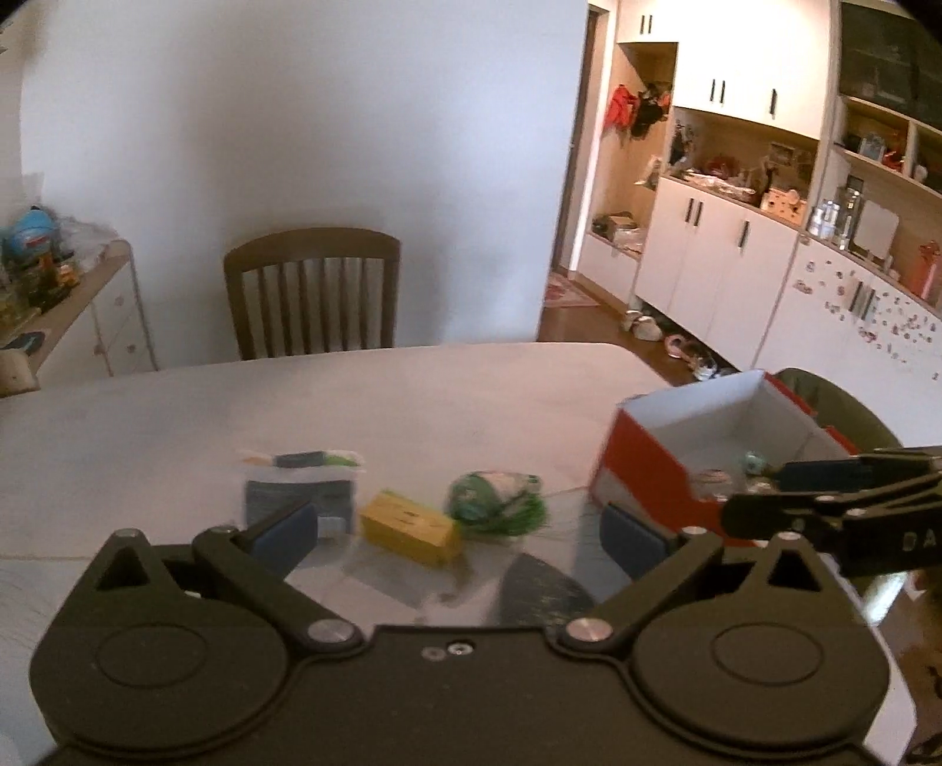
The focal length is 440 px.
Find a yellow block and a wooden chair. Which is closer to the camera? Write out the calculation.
Yellow block: at (411, 525), depth: about 33.7 cm
Wooden chair: at (311, 293), depth: about 100.8 cm
Depths: 33.7 < 100.8
Closer to the camera: yellow block
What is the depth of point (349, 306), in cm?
105.6
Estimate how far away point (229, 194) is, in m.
0.83
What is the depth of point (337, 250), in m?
0.96
